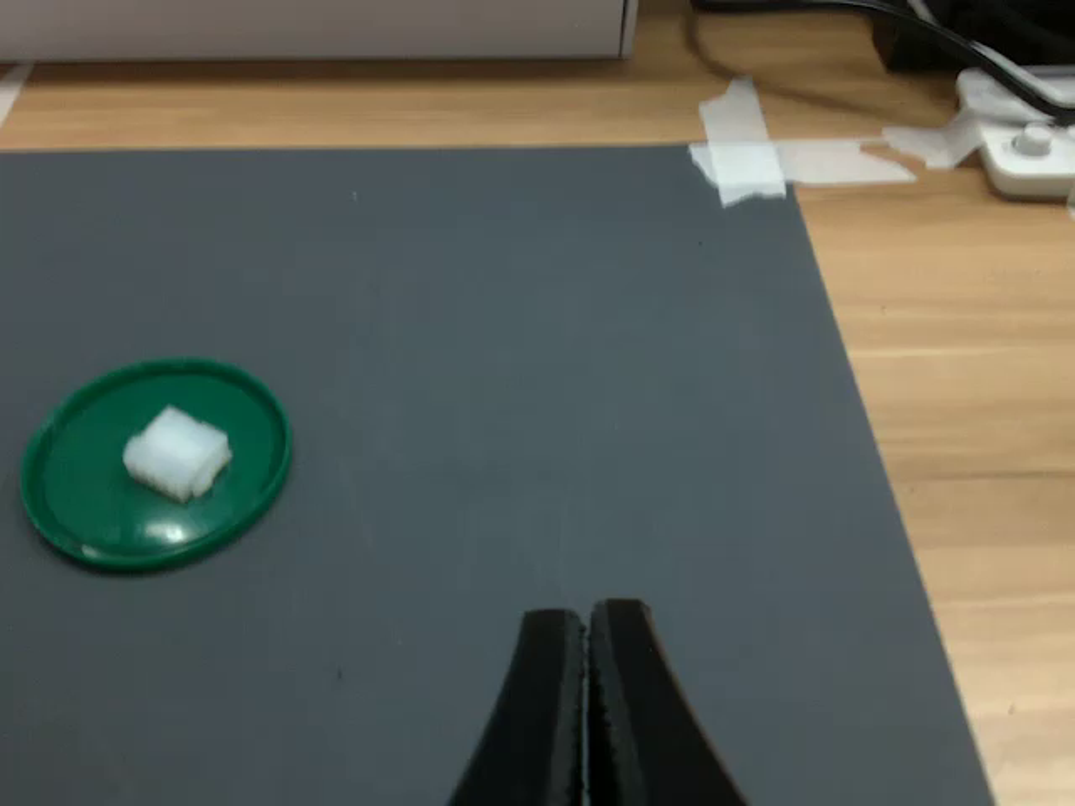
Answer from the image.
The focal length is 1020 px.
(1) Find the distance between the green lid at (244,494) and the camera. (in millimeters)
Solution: 341 millimeters
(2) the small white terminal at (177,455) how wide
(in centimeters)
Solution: 2.8 centimeters
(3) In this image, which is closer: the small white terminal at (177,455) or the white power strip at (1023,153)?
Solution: The small white terminal
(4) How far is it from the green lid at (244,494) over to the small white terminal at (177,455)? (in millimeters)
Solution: 25 millimeters
